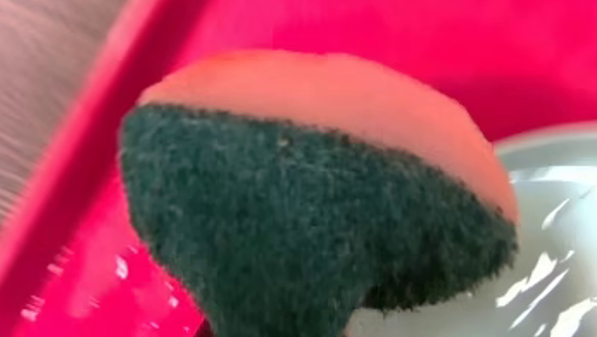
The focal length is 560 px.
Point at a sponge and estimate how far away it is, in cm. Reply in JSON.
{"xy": [307, 209], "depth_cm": 7.0}
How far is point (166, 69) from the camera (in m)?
0.14
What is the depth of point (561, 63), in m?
0.15
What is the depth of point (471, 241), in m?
0.08
